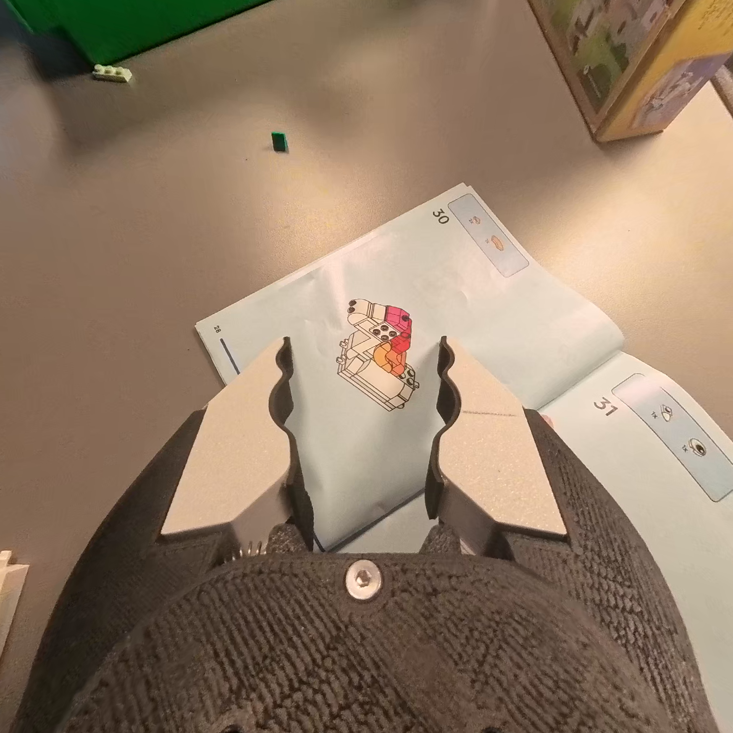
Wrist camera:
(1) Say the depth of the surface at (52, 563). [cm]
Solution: 12.9 cm
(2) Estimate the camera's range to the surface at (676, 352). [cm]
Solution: 15.0 cm
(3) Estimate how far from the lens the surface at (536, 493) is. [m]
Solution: 0.068 m
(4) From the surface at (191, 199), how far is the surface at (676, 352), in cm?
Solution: 27.4 cm
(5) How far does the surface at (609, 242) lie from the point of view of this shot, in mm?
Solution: 169 mm
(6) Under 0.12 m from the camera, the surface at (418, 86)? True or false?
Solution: false
